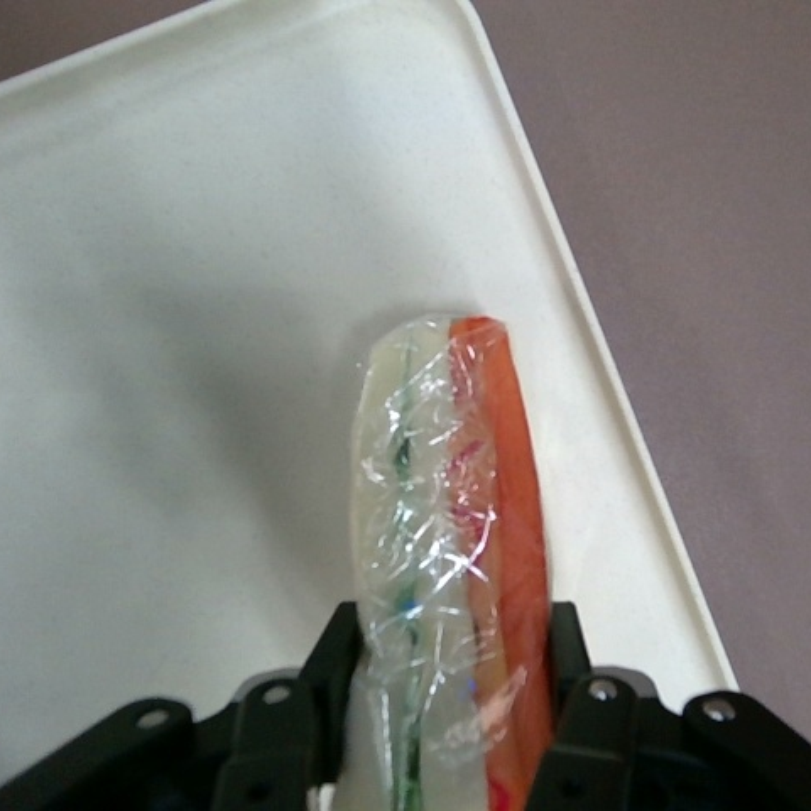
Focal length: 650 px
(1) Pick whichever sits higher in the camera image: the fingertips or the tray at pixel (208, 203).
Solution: The tray at pixel (208, 203).
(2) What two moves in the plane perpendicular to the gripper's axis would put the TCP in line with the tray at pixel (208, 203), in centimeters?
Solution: 8.2 centimeters to the left and 11.0 centimeters up.
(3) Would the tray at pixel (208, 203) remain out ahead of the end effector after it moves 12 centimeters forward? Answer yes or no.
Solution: No.
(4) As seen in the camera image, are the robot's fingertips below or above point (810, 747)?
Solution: Above.
